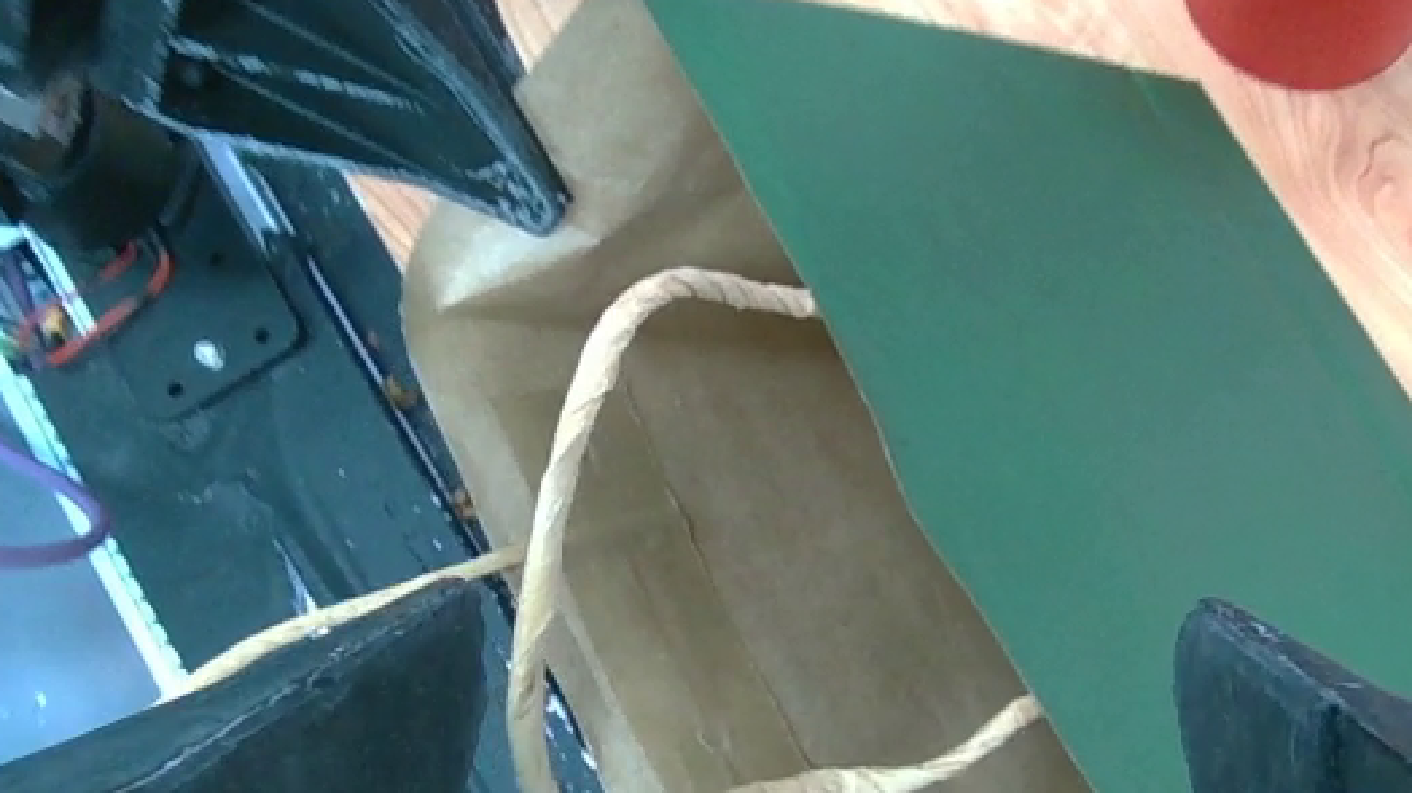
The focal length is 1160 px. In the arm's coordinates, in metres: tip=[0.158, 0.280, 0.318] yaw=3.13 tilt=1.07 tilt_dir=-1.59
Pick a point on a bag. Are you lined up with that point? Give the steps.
Bag: pixel (929, 490)
Going straight down, the gripper lands at: (859, 654)
Gap right in the picture ≈ 0.015 m
Gap up in the picture ≈ 0.023 m
Picture right, in the arm's axes = (cos(yaw), sin(yaw)) = (cos(3.13), sin(3.13)) = (-1.000, 0.012)
Picture up, in the arm's axes = (-sin(yaw), cos(yaw)) = (-0.012, -1.000)
Move = gap right × picture right + gap up × picture up = 0.015 × (-1.000, 0.012) + 0.023 × (-0.012, -1.000) = (-0.015, -0.023) m
New position = tip + move = (0.158, 0.280) + (-0.015, -0.023) = (0.143, 0.257) m
Distance to move = √((-0.015)² + (-0.023)²) = 0.027 m
Lined up (within 0.02 m)? 0.027 ≥ 0.02, so no
